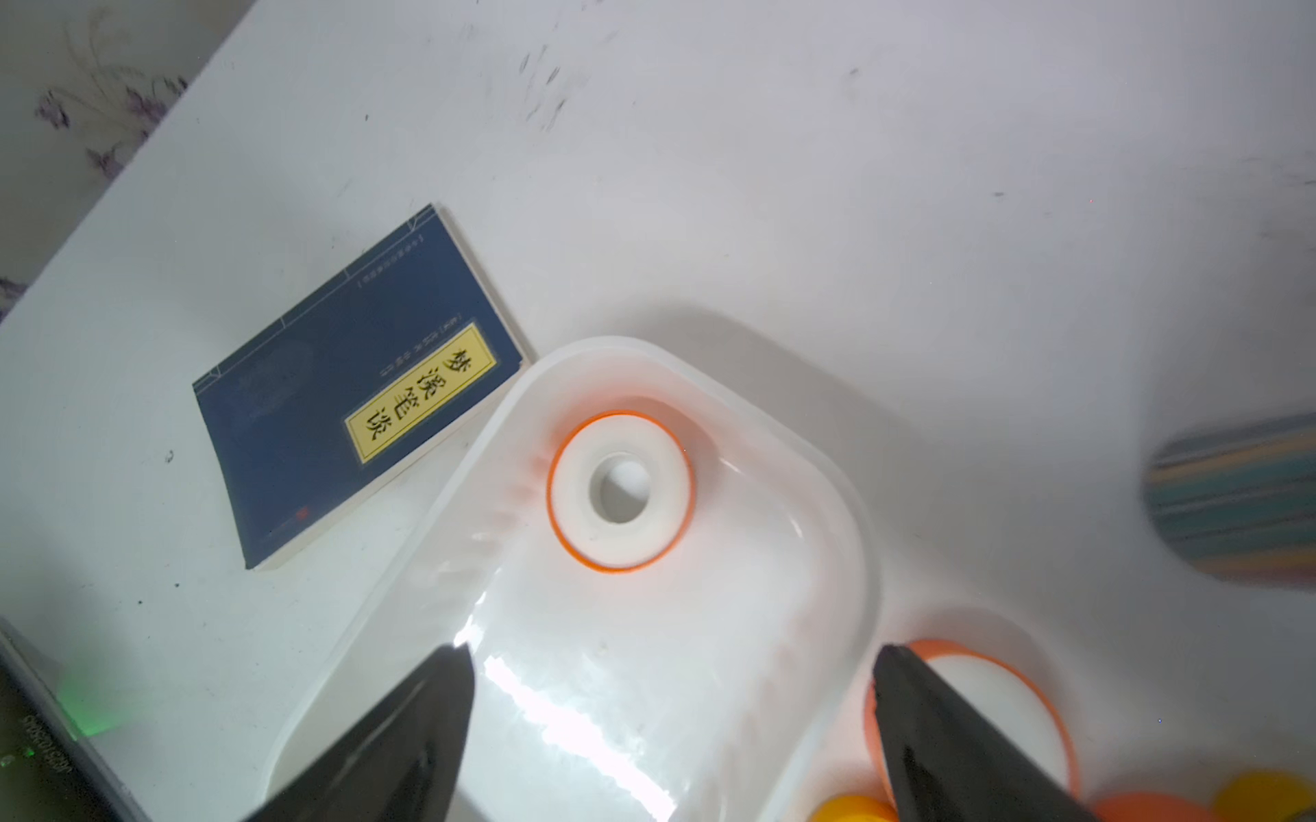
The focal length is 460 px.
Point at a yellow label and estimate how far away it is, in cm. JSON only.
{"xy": [454, 366], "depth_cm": 26.6}
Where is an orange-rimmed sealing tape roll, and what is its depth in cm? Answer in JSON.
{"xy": [619, 472], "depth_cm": 24.4}
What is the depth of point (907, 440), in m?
0.231
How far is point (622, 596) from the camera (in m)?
0.230
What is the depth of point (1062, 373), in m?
0.228
